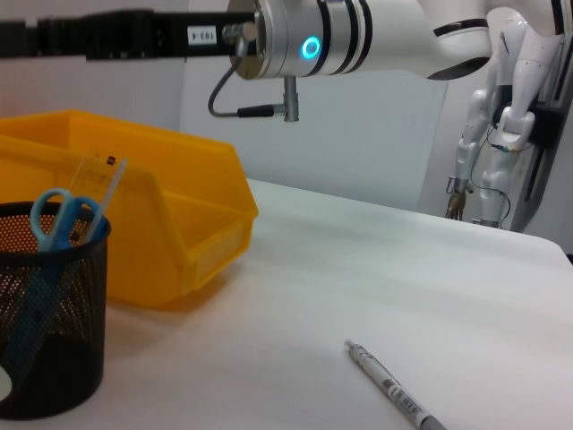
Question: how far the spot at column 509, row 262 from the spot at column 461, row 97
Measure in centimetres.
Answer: approx. 181.7 cm

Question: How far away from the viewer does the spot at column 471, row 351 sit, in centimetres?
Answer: approx. 45.6 cm

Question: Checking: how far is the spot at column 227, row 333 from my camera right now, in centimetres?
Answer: approx. 43.0 cm

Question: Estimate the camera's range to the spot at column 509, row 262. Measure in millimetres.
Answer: approx. 671 mm

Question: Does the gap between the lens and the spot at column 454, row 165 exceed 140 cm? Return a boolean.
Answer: true

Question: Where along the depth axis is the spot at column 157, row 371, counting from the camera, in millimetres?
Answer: approx. 374 mm

